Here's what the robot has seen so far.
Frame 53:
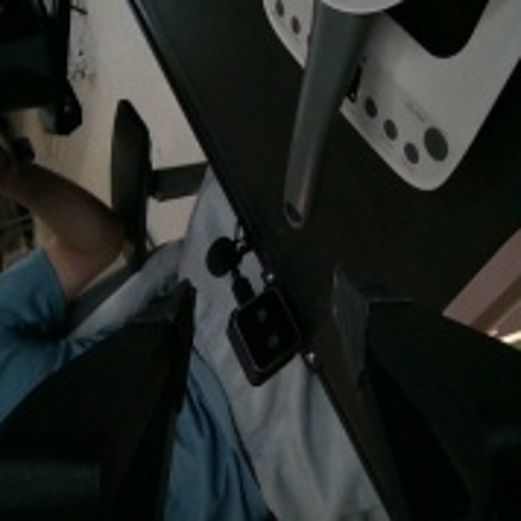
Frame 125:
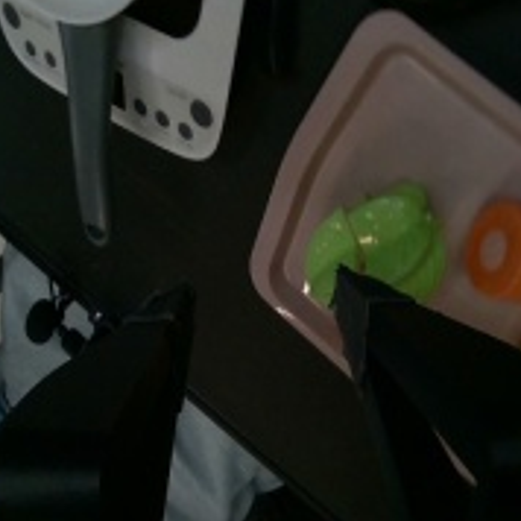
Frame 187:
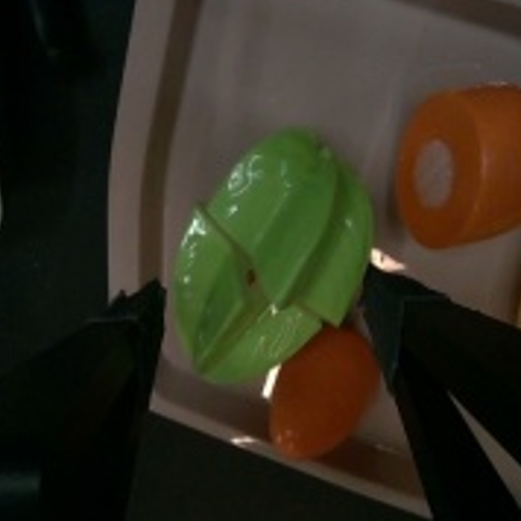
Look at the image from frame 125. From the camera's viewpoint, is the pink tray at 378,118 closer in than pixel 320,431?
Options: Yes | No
Yes
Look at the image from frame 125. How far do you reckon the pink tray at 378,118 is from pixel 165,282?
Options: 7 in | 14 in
7 in
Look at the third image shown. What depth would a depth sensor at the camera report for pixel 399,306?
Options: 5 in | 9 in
5 in
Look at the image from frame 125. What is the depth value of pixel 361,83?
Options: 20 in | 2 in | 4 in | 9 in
9 in
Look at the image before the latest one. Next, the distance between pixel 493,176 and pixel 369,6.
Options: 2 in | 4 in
4 in
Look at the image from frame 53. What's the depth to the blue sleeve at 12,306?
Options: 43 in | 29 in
29 in
